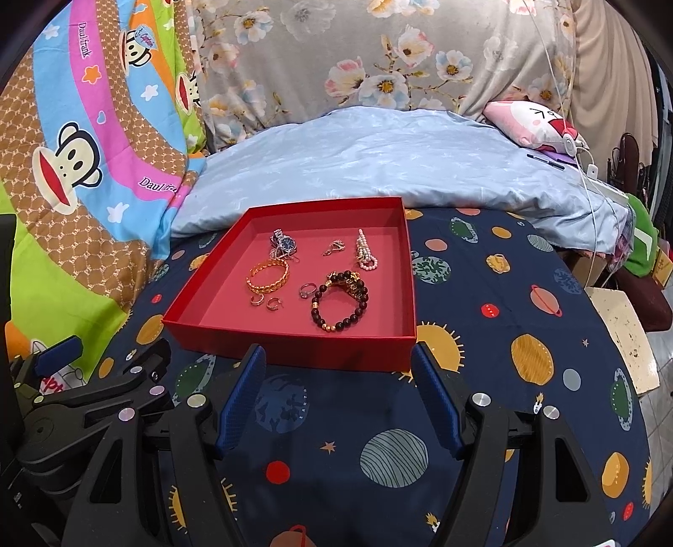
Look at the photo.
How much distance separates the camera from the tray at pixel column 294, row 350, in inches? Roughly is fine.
8 inches
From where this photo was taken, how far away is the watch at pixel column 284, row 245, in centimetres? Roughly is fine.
35 centimetres
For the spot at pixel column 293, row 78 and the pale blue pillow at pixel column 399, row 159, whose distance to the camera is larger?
the spot at pixel column 293, row 78
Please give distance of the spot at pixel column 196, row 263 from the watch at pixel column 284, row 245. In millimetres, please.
165 millimetres
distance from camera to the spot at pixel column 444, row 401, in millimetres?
72 millimetres
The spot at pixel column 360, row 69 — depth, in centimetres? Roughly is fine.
81 centimetres
